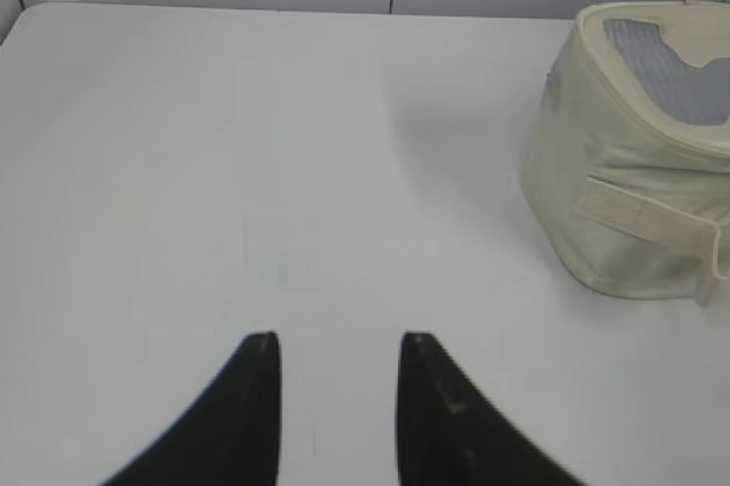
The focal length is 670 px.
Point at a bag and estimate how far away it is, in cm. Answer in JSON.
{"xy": [646, 150], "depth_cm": 36.3}
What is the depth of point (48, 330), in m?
0.418
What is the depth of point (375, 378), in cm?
40.0
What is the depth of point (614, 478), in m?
0.364
